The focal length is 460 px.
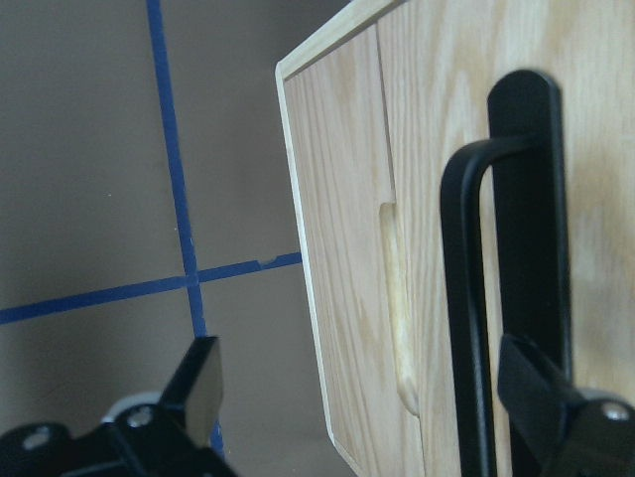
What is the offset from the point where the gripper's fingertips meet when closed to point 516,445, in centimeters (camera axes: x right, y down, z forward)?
(6.4, 4.4, 2.5)

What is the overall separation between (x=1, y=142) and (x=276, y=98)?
19.4cm

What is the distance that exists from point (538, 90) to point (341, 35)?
13.9cm

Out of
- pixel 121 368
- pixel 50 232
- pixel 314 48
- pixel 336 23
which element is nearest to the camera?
pixel 336 23

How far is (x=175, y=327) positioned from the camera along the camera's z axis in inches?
14.23

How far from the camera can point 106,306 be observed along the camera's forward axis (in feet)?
1.12

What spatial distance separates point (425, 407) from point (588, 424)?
0.17 meters

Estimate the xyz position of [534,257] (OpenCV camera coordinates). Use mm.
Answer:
(75, 8, 167)

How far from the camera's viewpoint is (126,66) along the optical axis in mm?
330

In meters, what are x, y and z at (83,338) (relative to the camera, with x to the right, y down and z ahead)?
(-0.176, 0.074, 0.337)

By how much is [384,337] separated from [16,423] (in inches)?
10.47

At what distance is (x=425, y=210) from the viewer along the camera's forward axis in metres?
0.23

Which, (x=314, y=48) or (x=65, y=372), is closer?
(x=314, y=48)

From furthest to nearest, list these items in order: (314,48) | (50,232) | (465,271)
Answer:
(50,232) → (314,48) → (465,271)

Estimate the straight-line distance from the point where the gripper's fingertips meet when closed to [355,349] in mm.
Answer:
181

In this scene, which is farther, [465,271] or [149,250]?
[149,250]

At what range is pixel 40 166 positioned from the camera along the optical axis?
31.5 centimetres

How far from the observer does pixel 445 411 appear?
243mm

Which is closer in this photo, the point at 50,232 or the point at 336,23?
the point at 336,23

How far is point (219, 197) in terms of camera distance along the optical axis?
0.36m

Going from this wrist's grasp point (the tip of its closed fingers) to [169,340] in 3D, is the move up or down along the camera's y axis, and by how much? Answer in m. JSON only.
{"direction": "down", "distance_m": 0.042}

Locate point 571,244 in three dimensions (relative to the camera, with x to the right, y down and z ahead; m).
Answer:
(0.084, 0.003, 0.158)

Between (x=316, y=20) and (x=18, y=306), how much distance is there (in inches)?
12.20

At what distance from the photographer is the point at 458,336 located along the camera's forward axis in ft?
0.52

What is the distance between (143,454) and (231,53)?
0.33m

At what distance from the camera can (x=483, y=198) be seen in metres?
0.18

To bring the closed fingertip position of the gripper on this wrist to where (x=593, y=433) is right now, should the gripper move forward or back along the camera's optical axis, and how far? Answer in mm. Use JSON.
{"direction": "back", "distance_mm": 65}
